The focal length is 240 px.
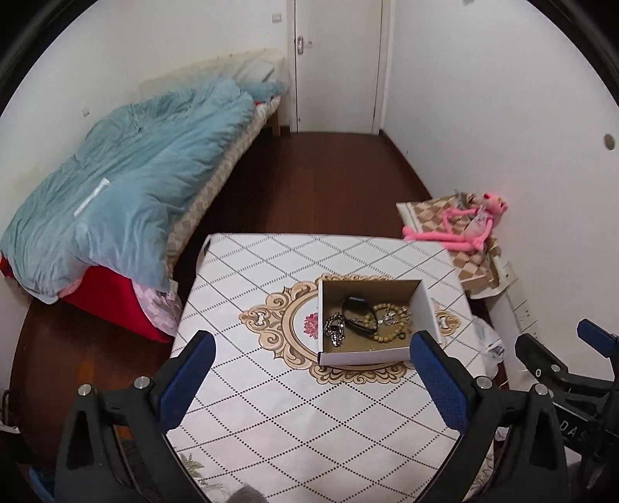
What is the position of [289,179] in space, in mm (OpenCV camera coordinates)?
(-145, -564, 1544)

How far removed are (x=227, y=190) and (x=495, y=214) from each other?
4.989ft

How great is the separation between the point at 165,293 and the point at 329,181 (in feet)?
4.263

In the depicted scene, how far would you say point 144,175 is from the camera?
0.471 metres

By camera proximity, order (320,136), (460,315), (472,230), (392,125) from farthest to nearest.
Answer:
(320,136) > (392,125) > (472,230) > (460,315)

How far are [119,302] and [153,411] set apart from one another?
2.158ft

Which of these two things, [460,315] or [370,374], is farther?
[460,315]

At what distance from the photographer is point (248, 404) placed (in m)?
0.307

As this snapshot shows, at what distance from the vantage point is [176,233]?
22.30 inches

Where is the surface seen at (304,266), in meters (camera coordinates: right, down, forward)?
(-0.013, 0.008, 0.481)

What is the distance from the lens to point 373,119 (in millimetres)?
2085

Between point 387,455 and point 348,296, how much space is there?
276 mm

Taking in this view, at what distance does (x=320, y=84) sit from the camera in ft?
5.959

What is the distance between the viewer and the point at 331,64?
1.641m

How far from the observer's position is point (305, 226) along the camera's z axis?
1234 millimetres

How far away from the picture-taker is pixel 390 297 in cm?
40.5

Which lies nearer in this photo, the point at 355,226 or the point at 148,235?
the point at 148,235

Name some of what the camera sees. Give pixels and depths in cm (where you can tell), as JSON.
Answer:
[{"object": "patterned table", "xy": [271, 406], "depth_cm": 30.6}, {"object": "silver chain", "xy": [336, 329]}, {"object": "pink plush toy", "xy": [464, 228], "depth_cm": 84.7}, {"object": "black band", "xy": [358, 314]}, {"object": "blue quilt", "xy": [128, 186], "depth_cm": 42.2}, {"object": "open white cardboard box", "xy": [364, 356], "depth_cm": 31.0}]
